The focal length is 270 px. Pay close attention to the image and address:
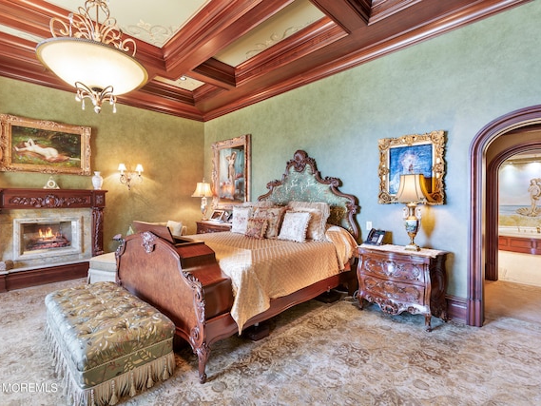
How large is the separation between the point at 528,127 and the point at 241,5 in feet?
14.5

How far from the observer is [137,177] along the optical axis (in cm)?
549

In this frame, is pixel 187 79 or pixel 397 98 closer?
pixel 397 98

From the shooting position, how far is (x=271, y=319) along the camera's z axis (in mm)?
3027

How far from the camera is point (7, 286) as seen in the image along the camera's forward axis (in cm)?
396

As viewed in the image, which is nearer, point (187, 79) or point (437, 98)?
point (437, 98)

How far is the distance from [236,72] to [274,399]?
4.72 m

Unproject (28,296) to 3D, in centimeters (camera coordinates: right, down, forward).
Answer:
(-341, 132, 374)

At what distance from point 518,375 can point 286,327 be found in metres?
1.88

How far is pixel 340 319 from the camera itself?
299 cm

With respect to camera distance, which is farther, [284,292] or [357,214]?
[357,214]

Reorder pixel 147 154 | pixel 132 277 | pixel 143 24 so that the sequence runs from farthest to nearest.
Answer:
1. pixel 147 154
2. pixel 143 24
3. pixel 132 277

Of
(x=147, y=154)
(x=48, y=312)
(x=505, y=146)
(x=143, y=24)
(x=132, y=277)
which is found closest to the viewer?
(x=48, y=312)

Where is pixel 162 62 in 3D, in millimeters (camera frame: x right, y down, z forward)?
(-1681, -2182, 4125)

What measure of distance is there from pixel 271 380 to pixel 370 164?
2.90 m

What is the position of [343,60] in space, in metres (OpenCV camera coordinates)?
(1.07, -2.08, 3.89)

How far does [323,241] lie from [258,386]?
192cm

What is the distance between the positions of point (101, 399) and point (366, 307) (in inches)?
110

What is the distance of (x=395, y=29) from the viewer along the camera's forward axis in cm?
325

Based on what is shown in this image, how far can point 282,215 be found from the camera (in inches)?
155

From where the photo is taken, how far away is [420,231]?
329 centimetres

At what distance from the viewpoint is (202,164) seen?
6.53 meters

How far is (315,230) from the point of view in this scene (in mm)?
3597
